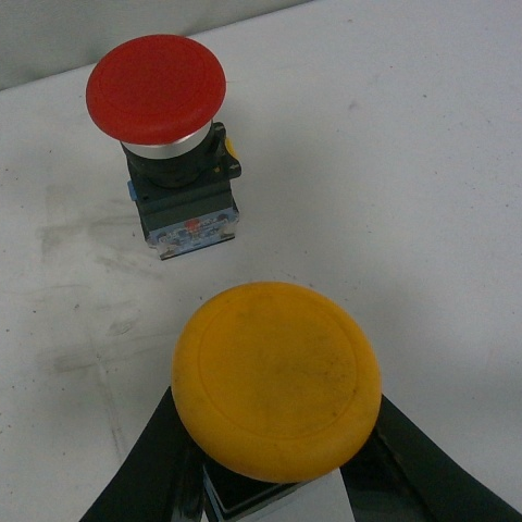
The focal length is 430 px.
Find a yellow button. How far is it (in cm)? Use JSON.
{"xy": [276, 385], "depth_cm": 7.0}
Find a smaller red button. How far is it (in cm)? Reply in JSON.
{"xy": [158, 87], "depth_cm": 11.6}
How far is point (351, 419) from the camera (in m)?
0.068
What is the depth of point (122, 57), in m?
0.120
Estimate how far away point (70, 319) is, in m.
0.170
